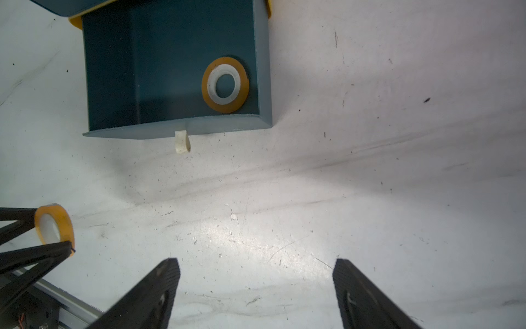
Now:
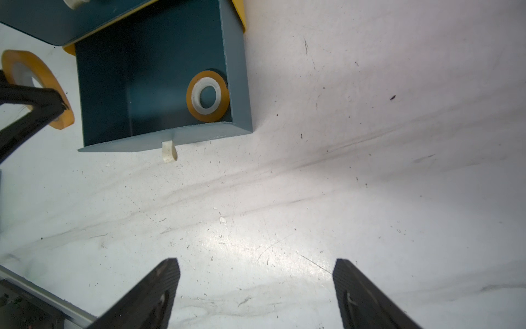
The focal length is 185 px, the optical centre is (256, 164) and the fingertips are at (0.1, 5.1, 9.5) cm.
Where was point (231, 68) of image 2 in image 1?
[260, 56]
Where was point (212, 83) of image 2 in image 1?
[231, 71]
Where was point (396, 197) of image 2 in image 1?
[422, 204]
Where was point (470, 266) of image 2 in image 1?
[494, 279]
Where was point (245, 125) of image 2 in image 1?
[267, 119]
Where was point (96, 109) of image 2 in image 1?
[102, 91]
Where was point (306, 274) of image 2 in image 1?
[320, 277]
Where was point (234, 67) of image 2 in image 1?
[262, 55]
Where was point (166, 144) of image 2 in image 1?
[180, 134]
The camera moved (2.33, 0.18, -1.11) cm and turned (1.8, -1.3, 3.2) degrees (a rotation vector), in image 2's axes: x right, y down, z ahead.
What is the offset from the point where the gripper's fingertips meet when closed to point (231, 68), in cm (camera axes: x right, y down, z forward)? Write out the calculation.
Same point in image 1: (260, 56)
Lens distortion: small
With the camera's turn undone = (260, 56) rotated by (-1.8, 1.3, -3.2) degrees = (258, 63)
Shift in x = 258 - 231 = 27 px
Pixels from centre = 258 - 256 = 2 px
Depth = (focal length × move right - pixels from centre × move ahead) / shift = (185 × 2.33 - 2 × (-1.11)) / 27 = (431.05 - (-2.22)) / 27 = 433.27 / 27 = 16.0 cm
Right of the camera ≈ -2.2 cm
Down from the camera ≈ -7.8 cm
Offset = (right, down, depth) - fingertips = (-2.2, -7.8, 16.0) - (0.1, 5.1, 9.5) = (-2.3, -12.9, 6.5) cm
Between the fingers? no
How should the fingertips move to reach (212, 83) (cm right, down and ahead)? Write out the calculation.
Same point in image 1: (231, 71)
Lens distortion: small
With the camera's turn undone = (231, 71) rotated by (-1.8, 1.3, -3.2) degrees = (231, 80)
Shift in x = 231 - 212 = 19 px
Pixels from centre = 231 - 256 = -25 px
Depth = (focal length × move right - pixels from centre × move ahead) / shift = (185 × 2.33 - (-25) × (-1.11)) / 19 = (431.05 - 27.75) / 19 = 403.3 / 19 = 21.2 cm
Right of the camera ≈ -5.1 cm
Down from the camera ≈ -8.7 cm
Offset = (right, down, depth) - fingertips = (-5.1, -8.7, 21.2) - (0.1, 5.1, 9.5) = (-5.2, -13.8, 11.7) cm
Between the fingers? no
